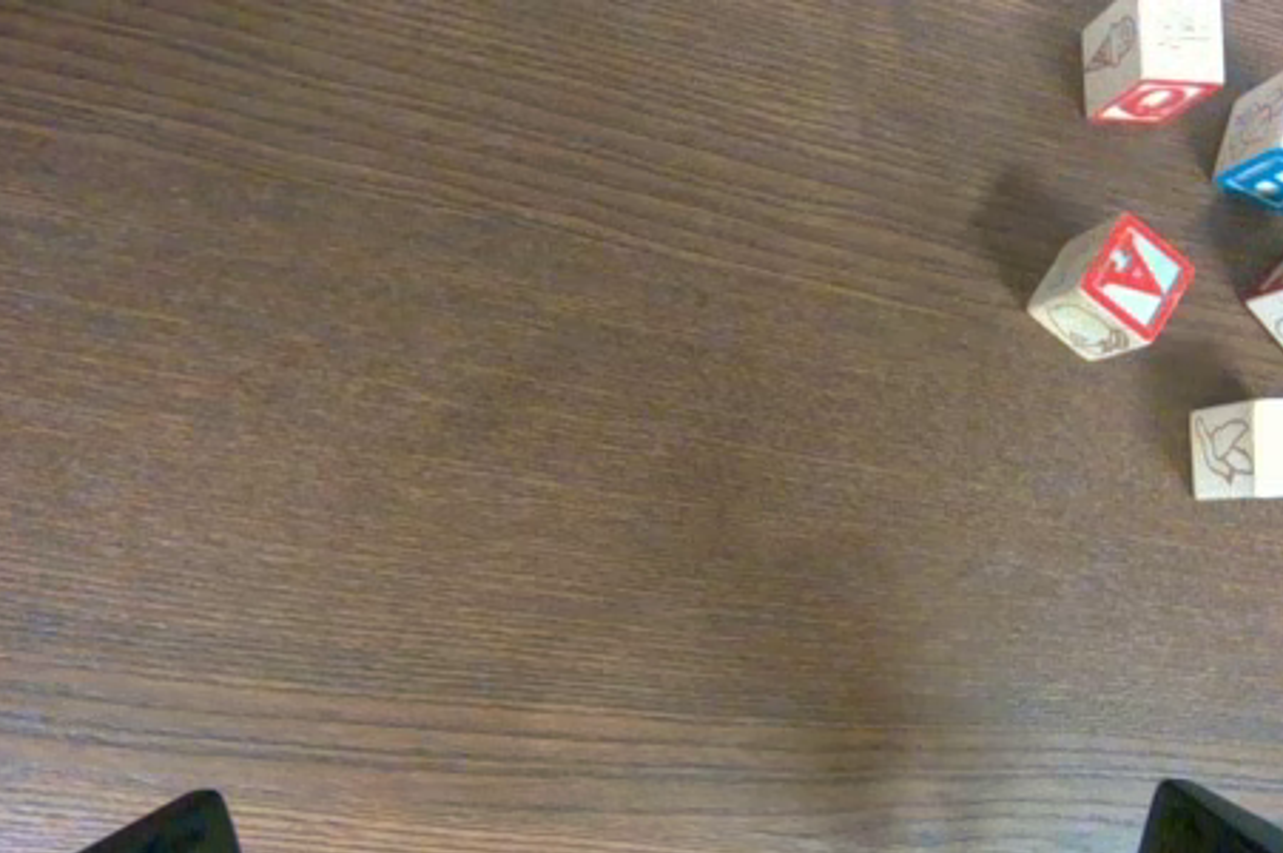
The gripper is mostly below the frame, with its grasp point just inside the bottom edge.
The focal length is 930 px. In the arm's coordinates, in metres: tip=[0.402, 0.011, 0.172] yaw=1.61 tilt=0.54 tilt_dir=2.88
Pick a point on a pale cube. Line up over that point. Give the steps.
Pale cube: at (1267, 442)
Spot straight below the gripper: (586, 659)
Error right in the image ~ 0.207 m
Error up in the image ~ 0.067 m
Image right, in the arm's axes = (cos(yaw), sin(yaw)) = (cos(1.61), sin(1.61)) = (-0.039, 0.999)
Image up, in the arm's axes = (-sin(yaw), cos(yaw)) = (-0.999, -0.039)
Move = error right * image right + error up * image up = 0.207 * (-0.039, 0.999) + 0.067 * (-0.999, -0.039) = (-0.075, 0.204) m
Goal = tip + move = (0.402, 0.011) + (-0.075, 0.204) = (0.327, 0.215) m
Length of the move = sqrt((-0.075)**2 + 0.204**2) = 0.217 m
Lined up already (within 0.02 m)? 0.217 >= 0.02, so no
